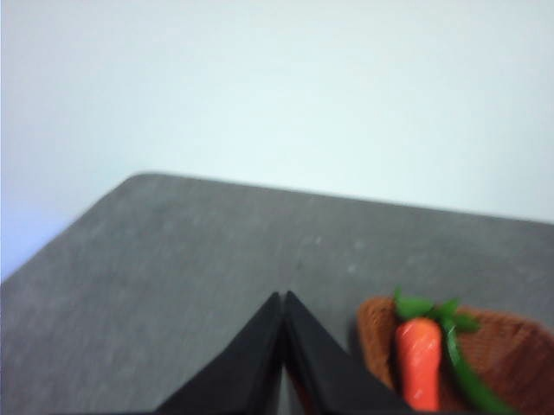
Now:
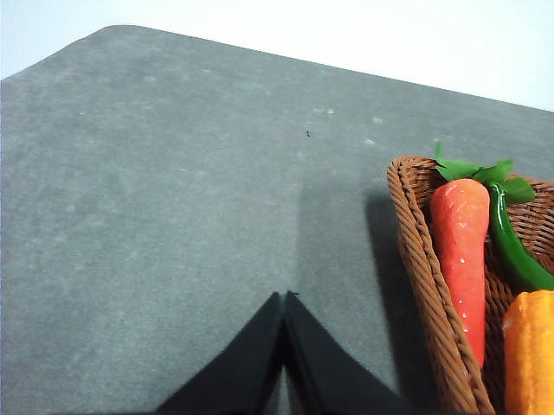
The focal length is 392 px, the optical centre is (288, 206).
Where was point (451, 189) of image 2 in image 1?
[408, 329]
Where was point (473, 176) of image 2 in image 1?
[427, 314]
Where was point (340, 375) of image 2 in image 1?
on the gripper
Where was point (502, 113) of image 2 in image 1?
[471, 227]
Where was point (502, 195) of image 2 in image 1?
[453, 329]
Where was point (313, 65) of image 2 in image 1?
[304, 194]
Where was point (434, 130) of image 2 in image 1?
[408, 252]
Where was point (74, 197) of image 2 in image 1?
[111, 349]
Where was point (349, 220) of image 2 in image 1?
hidden
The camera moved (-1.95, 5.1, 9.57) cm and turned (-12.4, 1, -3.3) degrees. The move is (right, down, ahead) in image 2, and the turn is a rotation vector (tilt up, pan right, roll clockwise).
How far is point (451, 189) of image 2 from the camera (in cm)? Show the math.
Match in image 1: (408, 329)
Lens distortion: small
With the camera's turn undone = (408, 329) rotated by (12.4, -1, 3.3) degrees = (391, 246)
Disparity in x = 391 - 451 = -60 px
Pixels from centre = 391 - 288 = 103 px
Depth = (focal length * move right - pixels from centre * move ahead) / disparity = (392 * (-1.95) - 103 * 9.57) / (-60) = (-764.4 - 985.71) / (-60) = -1750.11 / (-60) = 29.2 cm
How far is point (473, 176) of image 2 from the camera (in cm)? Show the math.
Match in image 1: (427, 314)
Lens distortion: small
With the camera's turn undone = (427, 314) rotated by (12.4, -1, 3.3) degrees = (411, 233)
Disparity in x = 411 - 473 = -62 px
Pixels from centre = 411 - 288 = 123 px
Depth = (focal length * move right - pixels from centre * move ahead) / disparity = (392 * (-1.95) - 123 * 9.57) / (-62) = (-764.4 - 1177.11) / (-62) = -1941.51 / (-62) = 31.3 cm
